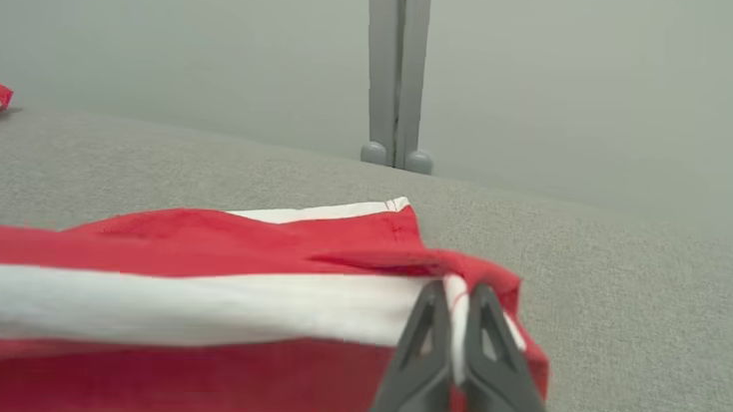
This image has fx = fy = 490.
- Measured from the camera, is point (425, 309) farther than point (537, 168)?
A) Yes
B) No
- B
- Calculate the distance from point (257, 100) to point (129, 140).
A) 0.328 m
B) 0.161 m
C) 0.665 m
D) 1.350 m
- A
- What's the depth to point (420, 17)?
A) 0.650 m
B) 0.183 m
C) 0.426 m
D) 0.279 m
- A
